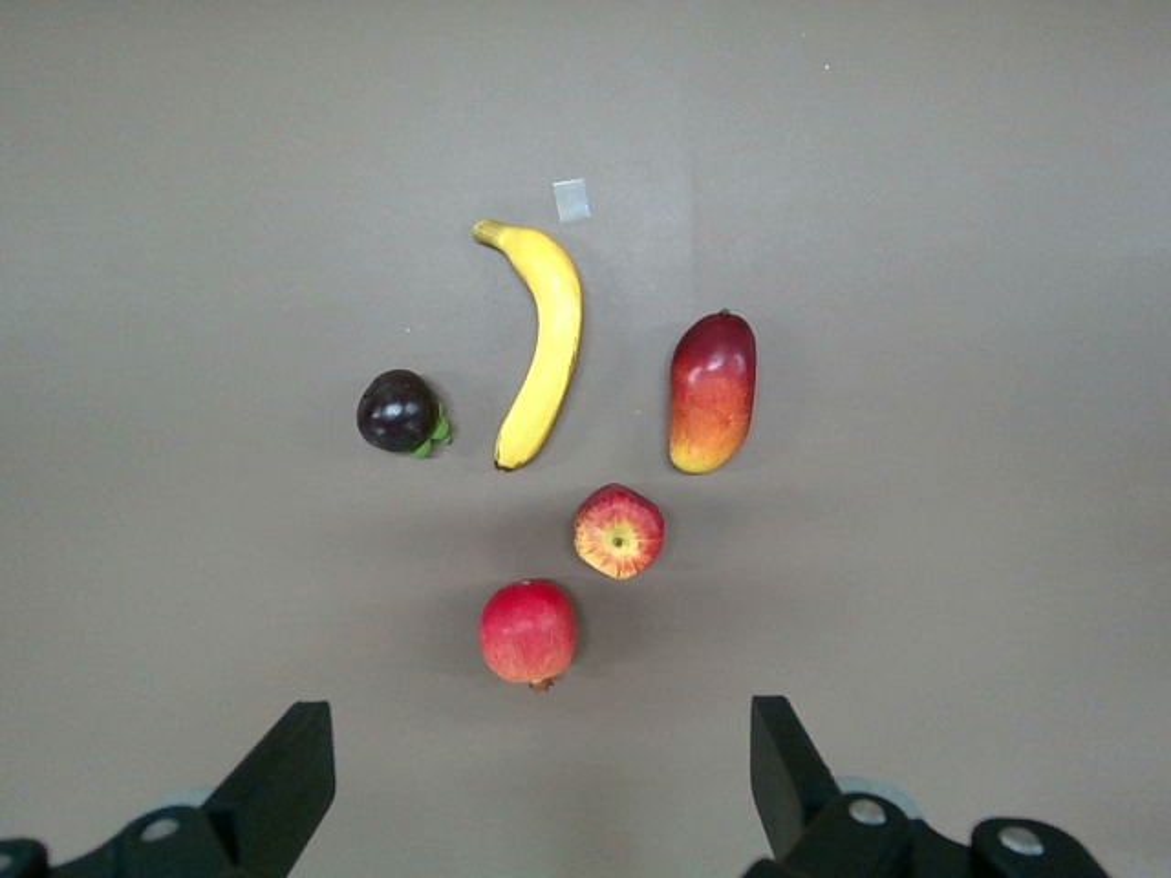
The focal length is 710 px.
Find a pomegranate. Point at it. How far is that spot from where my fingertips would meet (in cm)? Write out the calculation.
Where the fingertips would meet: at (546, 714), depth ≈ 16.4 cm
Pomegranate: at (526, 622), depth ≈ 53.6 cm
Forward = object depth - fingertip depth = 53.6 - 16.4 = 37.2 cm
Right of the fingertips ≈ -3.9 cm
Down from the fingertips ≈ 7.1 cm
Distance = √(forward² + right² + down²) = √(37.2² + (-3.9)² + 7.1²) = 38.1 cm
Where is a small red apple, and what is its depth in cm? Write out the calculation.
Location: (619, 522)
Edge pixels: (580, 506), (655, 556)
Size in the image = √((655 - 580)² + (556 - 506)²) = 90 px
Physical size ≈ 6.6 cm
Depth = focal length × physical size / size in the image = 710 × 6.6 / 90 = 52.1 cm
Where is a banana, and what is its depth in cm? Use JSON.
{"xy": [546, 269], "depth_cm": 51.8}
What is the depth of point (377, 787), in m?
0.62
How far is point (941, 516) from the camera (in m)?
0.58
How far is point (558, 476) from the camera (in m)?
0.58
